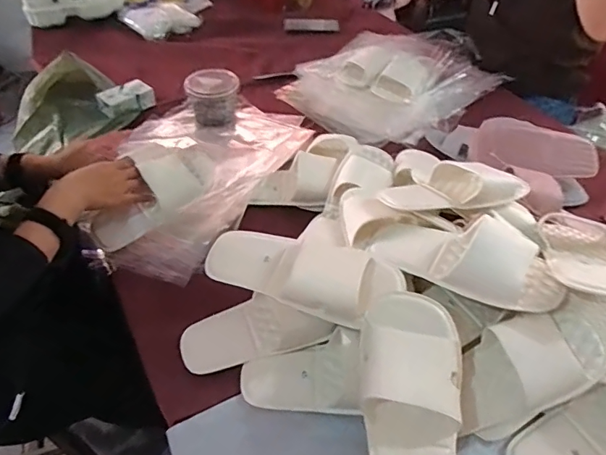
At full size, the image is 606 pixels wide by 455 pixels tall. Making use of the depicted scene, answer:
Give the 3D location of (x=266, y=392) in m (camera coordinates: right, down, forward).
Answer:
(-0.047, 0.210, 0.581)

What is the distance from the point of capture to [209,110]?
102.5 centimetres

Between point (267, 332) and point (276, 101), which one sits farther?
point (276, 101)

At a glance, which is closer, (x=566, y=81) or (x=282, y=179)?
(x=282, y=179)

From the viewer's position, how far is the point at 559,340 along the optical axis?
0.54 m

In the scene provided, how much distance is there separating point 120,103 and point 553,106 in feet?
3.69

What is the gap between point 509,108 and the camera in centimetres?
110.2

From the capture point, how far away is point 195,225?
751mm

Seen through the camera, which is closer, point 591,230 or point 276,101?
point 591,230

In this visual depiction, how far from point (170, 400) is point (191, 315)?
123mm

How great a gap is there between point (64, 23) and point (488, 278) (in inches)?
50.70

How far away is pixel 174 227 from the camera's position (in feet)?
2.45

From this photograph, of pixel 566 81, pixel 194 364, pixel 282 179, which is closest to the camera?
pixel 194 364

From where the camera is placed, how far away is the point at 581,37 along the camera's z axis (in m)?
1.18

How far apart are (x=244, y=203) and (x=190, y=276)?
0.17m

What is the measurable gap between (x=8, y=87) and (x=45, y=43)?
4.854 feet

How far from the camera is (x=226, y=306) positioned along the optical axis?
66.0 cm

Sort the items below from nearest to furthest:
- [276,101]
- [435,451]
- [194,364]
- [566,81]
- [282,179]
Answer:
[435,451], [194,364], [282,179], [276,101], [566,81]

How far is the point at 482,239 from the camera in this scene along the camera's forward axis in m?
0.60

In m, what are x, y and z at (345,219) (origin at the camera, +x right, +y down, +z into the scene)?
(0.064, -0.012, 0.705)

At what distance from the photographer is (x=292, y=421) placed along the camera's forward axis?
1.822 feet

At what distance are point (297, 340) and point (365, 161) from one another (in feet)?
1.14

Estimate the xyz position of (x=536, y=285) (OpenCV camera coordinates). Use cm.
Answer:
(28.4, 7.2, 57.8)
